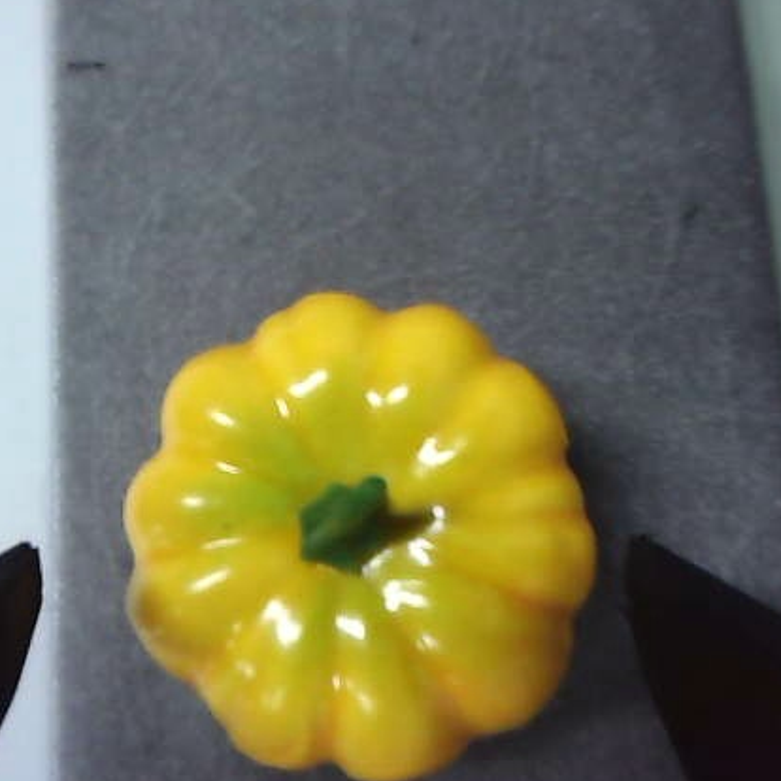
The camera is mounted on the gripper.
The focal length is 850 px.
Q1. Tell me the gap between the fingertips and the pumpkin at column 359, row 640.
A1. Distance is 1.1 cm.

